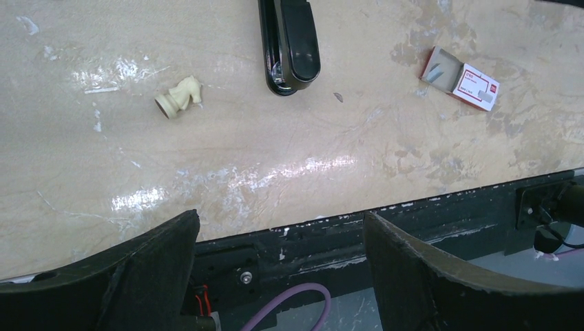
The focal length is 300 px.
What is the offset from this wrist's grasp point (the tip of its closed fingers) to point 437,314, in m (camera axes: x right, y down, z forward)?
(0.043, 0.012, -0.076)

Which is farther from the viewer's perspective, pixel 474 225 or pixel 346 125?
pixel 474 225

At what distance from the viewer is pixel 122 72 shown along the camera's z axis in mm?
258

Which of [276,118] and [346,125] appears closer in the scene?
[276,118]

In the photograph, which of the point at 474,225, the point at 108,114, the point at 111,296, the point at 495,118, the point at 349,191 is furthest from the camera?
the point at 474,225

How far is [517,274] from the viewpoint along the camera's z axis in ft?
1.64

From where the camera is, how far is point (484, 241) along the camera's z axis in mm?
452

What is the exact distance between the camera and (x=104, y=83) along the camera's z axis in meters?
0.26

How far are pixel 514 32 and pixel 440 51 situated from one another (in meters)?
0.12

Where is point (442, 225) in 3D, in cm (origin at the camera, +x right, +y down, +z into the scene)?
(20.9, 8.2, 42.2)

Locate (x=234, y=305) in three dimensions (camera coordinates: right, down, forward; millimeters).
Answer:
(-72, 158, 339)

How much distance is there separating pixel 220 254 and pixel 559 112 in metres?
0.54

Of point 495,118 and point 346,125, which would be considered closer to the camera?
point 346,125

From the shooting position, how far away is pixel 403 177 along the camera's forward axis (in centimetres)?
38.3

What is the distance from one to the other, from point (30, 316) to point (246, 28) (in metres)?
0.28

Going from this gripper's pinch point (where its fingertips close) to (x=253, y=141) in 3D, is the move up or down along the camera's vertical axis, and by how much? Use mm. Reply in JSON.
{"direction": "up", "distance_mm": 52}

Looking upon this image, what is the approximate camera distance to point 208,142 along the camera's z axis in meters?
0.29

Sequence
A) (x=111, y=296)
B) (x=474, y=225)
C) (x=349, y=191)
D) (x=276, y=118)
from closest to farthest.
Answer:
(x=111, y=296) → (x=276, y=118) → (x=349, y=191) → (x=474, y=225)

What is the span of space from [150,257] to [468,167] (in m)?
0.43

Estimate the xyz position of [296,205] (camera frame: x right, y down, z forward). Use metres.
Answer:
(0.000, 0.043, 0.343)

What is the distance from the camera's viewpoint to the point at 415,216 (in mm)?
401

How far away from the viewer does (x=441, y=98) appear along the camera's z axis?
372 mm

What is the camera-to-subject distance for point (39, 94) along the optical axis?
0.24 m

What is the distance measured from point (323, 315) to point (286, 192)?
16.3 cm

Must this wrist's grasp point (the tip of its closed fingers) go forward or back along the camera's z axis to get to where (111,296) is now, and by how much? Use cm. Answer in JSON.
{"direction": "back", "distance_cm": 7.3}

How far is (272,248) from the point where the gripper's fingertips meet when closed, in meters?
0.21

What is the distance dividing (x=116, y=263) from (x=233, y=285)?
272 millimetres
